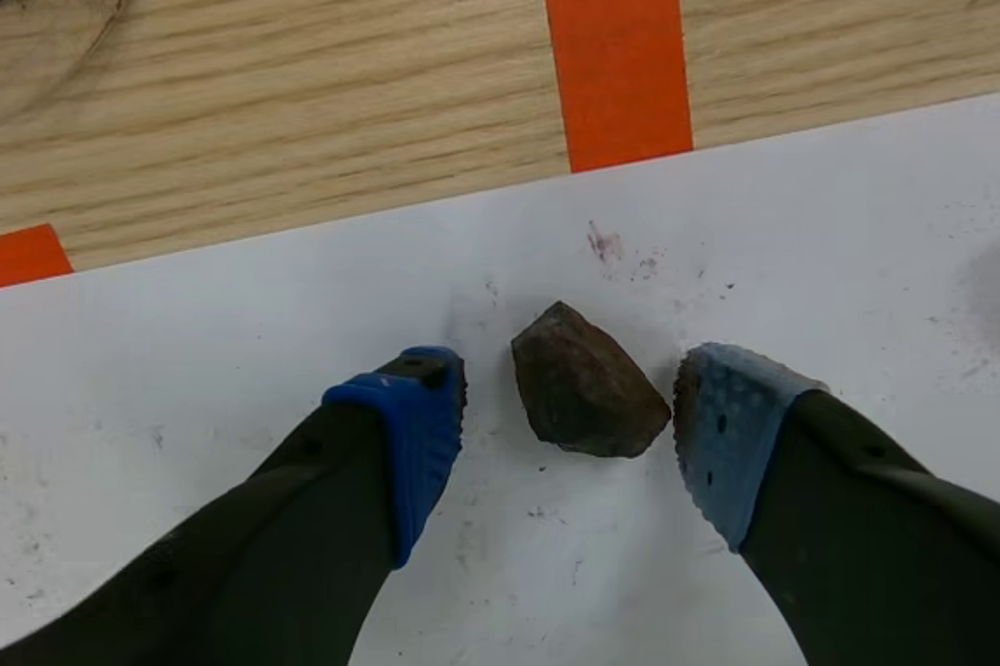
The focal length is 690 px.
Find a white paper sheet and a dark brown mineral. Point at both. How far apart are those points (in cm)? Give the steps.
White paper sheet: at (853, 228), depth ≈ 11.3 cm
Dark brown mineral: at (586, 383), depth ≈ 10.3 cm
Offset across the image ≈ 5.2 cm
Depth offset = 11.3 - 10.3 = 1.0 cm
Straight-line distance = √(offset across the image² + depth offset²) = √(5.2² + 1.0²) = 5.3 cm
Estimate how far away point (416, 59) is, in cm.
10.2
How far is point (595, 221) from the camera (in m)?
0.111
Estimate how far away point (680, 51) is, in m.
0.104
